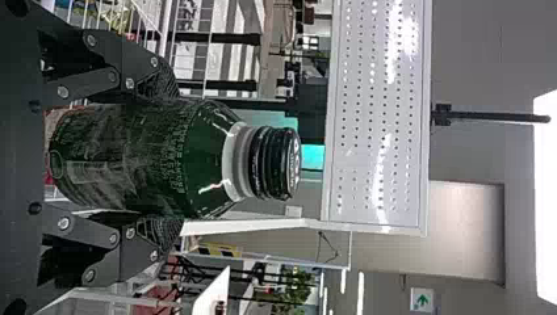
Tell me the distance from the camera to the surface at x=414, y=88.
It's 54.1 centimetres away.
How far from the surface at x=390, y=244 is the surface at x=393, y=37?
Roughly 185.3 centimetres in a straight line.
Compute the depth of the surface at x=392, y=135 in camera coordinates.
53.3 centimetres or so.
